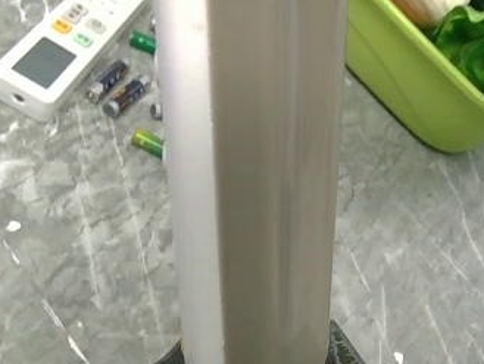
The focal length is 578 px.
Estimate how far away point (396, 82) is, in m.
0.497
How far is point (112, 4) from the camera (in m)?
0.379
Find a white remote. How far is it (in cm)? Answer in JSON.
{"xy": [70, 37], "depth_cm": 34.7}
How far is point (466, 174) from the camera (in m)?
0.546
